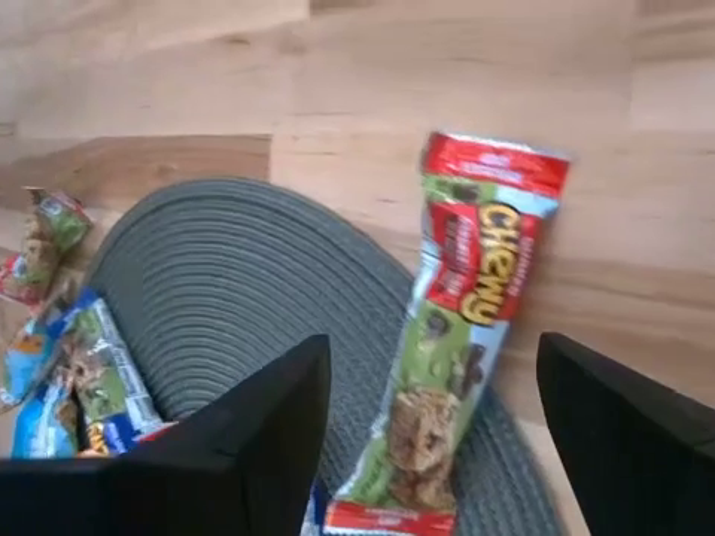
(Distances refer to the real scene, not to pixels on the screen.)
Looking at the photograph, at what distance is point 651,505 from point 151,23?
0.945 feet

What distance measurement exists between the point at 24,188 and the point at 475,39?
368 millimetres

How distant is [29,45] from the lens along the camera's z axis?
347mm

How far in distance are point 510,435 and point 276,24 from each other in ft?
0.586

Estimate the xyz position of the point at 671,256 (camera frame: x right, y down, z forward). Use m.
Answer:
(0.080, -0.003, 0.118)

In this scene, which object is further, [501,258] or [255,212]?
[255,212]

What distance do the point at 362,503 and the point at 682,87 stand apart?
0.149 meters

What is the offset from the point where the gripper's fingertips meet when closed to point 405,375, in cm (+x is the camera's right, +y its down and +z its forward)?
(-0.4, 1.2, 3.0)

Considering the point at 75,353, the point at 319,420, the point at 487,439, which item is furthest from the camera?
the point at 75,353

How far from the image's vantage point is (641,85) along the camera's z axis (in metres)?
0.118

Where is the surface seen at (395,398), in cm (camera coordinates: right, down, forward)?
(1.2, 3.9, 14.2)

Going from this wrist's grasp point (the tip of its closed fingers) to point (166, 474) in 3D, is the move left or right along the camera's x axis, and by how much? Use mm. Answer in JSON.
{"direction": "left", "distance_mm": 35}

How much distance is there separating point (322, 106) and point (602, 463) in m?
0.155

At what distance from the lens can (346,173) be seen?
182 millimetres

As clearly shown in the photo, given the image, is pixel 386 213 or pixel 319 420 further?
pixel 386 213

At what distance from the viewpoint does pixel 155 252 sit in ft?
0.873

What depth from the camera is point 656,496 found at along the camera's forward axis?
62 millimetres

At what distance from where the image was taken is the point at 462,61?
0.149 m

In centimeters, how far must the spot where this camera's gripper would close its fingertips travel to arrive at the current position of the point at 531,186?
5.5

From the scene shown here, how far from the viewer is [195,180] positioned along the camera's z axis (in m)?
0.239

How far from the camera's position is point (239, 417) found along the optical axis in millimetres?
68

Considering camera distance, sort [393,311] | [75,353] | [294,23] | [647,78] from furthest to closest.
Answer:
[75,353] > [294,23] > [393,311] > [647,78]

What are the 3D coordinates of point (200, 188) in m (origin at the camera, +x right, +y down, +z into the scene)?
(-0.075, -0.038, 0.236)

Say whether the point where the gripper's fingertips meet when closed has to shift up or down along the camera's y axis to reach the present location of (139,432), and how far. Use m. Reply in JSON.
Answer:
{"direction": "down", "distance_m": 0.067}

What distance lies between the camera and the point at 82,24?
299mm

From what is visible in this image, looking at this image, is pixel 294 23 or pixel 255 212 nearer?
pixel 294 23

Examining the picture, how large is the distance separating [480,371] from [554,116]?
0.075 meters
